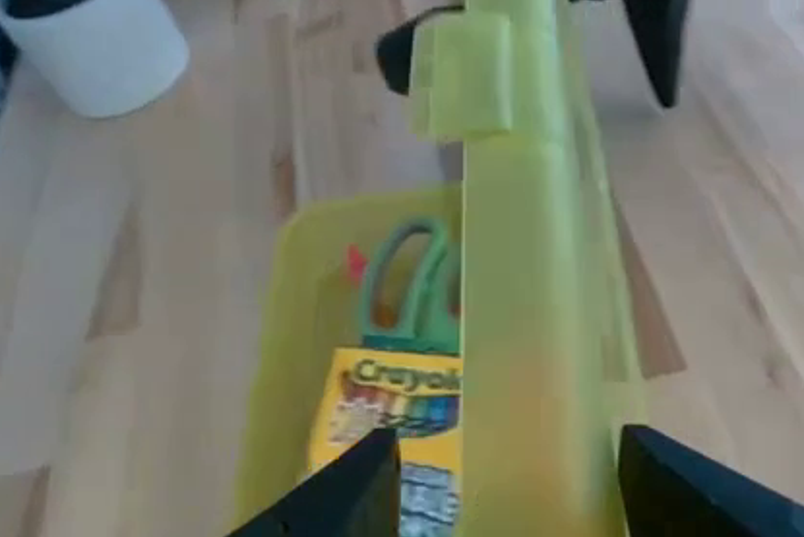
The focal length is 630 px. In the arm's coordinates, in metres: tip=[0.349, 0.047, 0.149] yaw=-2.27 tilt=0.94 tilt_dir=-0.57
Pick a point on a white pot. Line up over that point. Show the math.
White pot: at (105, 49)
Where the gripper would land: (522, 451)
Gap right in the image ≈ -0.265 m
Gap up in the image ≈ 0.337 m
Image right, in the arm's axes = (cos(yaw), sin(yaw)) = (cos(-2.27), sin(-2.27)) = (-0.644, -0.765)
Image up, in the arm's axes = (-sin(yaw), cos(yaw)) = (0.765, -0.644)
Move = gap right × image right + gap up × image up = -0.265 × (-0.644, -0.765) + 0.337 × (0.765, -0.644) = (0.428, -0.014) m
New position = tip + move = (0.349, 0.047) + (0.428, -0.014) = (0.777, 0.033) m
Length of the move = √(0.428² + (-0.014)²) = 0.428 m
Already lined up (within 0.02 m)? 0.428 ≥ 0.02, so no
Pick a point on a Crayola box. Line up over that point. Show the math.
Crayola box: at (394, 390)
Where the gripper would land: (522, 451)
Gap right in the image ≈ -0.057 m
Gap up in the image ≈ 0.072 m
Image right, in the arm's axes = (cos(yaw), sin(yaw)) = (cos(-2.27), sin(-2.27)) = (-0.644, -0.765)
Image up, in the arm's axes = (-sin(yaw), cos(yaw)) = (0.765, -0.644)
Move = gap right × image right + gap up × image up = -0.057 × (-0.644, -0.765) + 0.072 × (0.765, -0.644) = (0.092, -0.003) m
New position = tip + move = (0.349, 0.047) + (0.092, -0.003) = (0.441, 0.044) m
Length of the move = √(0.092² + (-0.003)²) = 0.092 m
Already lined up (within 0.02 m)? 0.092 ≥ 0.02, so no
